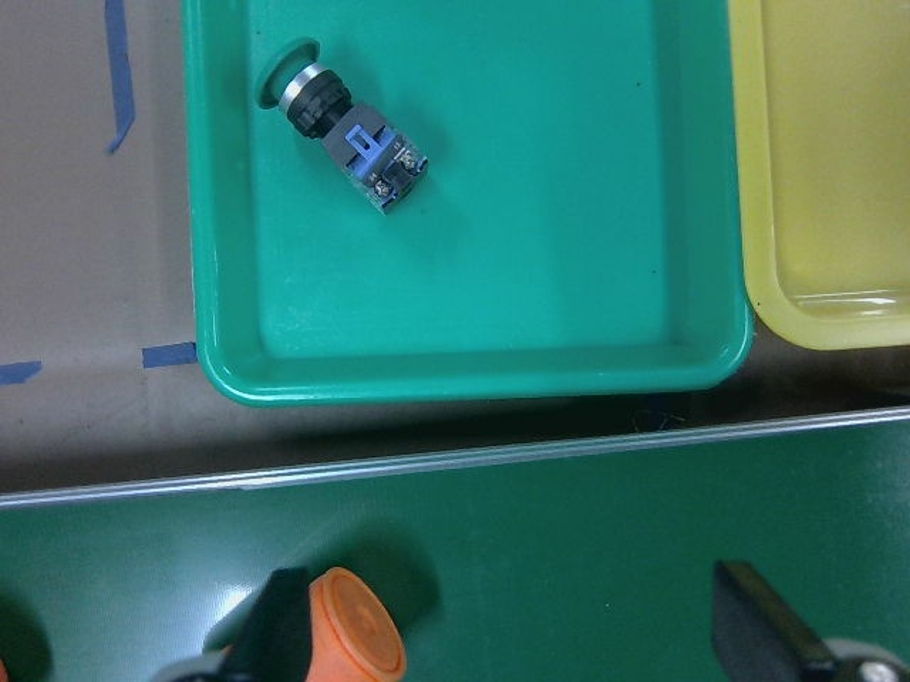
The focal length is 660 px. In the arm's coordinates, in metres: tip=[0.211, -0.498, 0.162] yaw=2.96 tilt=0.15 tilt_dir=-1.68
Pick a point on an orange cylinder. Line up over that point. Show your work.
Orange cylinder: pixel (359, 647)
Going straight down, the gripper lands at: (492, 499)
Gap right in the picture ≈ -0.049 m
Gap up in the picture ≈ -0.046 m
Picture right, in the arm's axes = (cos(yaw), sin(yaw)) = (cos(2.96), sin(2.96)) = (-0.984, 0.181)
Picture up, in the arm's axes = (-sin(yaw), cos(yaw)) = (-0.181, -0.984)
Move = gap right × picture right + gap up × picture up = -0.049 × (-0.984, 0.181) + (-0.046) × (-0.181, -0.984) = (0.057, 0.036) m
Target = tip + move = (0.211, -0.498) + (0.057, 0.036) = (0.268, -0.462) m
Length of the move = √(0.057² + 0.036²) = 0.067 m
Lined up before moving (within 0.02 m)? 0.067 ≥ 0.02, so no
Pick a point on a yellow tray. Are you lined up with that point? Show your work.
Yellow tray: pixel (819, 64)
Going straight down, the gripper lands at: (492, 499)
Gap right in the picture ≈ 0.163 m
Gap up in the picture ≈ 0.194 m
Picture right, in the arm's axes = (cos(yaw), sin(yaw)) = (cos(2.96), sin(2.96)) = (-0.984, 0.181)
Picture up, in the arm's axes = (-sin(yaw), cos(yaw)) = (-0.181, -0.984)
Move = gap right × picture right + gap up × picture up = 0.163 × (-0.984, 0.181) + 0.194 × (-0.181, -0.984) = (-0.196, -0.161) m
Target = tip + move = (0.211, -0.498) + (-0.196, -0.161) = (0.015, -0.659) m
Length of the move = √((-0.196)² + (-0.161)²) = 0.254 m
Lined up (within 0.02 m)? 0.254 ≥ 0.02, so no
